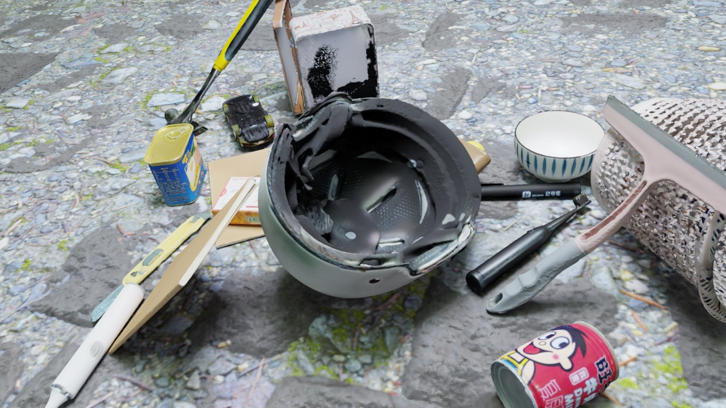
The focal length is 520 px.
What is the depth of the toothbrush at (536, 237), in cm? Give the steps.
Edge pixels: (468, 288), (586, 197)
True size parallel to the image plane: about 17.9 cm
Size in pixels = sqrt((586 - 468)^2 + (288 - 197)^2) = 149 px
Depth = focal length * true size / size in pixels = 520 * 17.9 / 149 = 62.5 cm
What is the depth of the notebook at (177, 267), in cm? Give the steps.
Edge pixels: (251, 177), (130, 337)
True size parallel to the image plane: about 21.7 cm
Size in pixels = sqrt((251 - 130)^2 + (337 - 177)^2) = 201 px
Depth = focal length * true size / size in pixels = 520 * 21.7 / 201 = 56.1 cm
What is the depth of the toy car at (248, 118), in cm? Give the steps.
Edge pixels: (239, 95), (261, 145)
True size parallel to the image plane: about 9.4 cm
Size in pixels = sqrt((261 - 239)^2 + (145 - 95)^2) = 55 px
Depth = focal length * true size / size in pixels = 520 * 9.4 / 55 = 88.9 cm
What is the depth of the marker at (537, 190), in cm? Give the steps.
Edge pixels: (480, 192), (581, 190)
True size parallel to the image plane: about 13.5 cm
Size in pixels = sqrt((581 - 480)^2 + (192 - 190)^2) = 101 px
Depth = focal length * true size / size in pixels = 520 * 13.5 / 101 = 69.5 cm
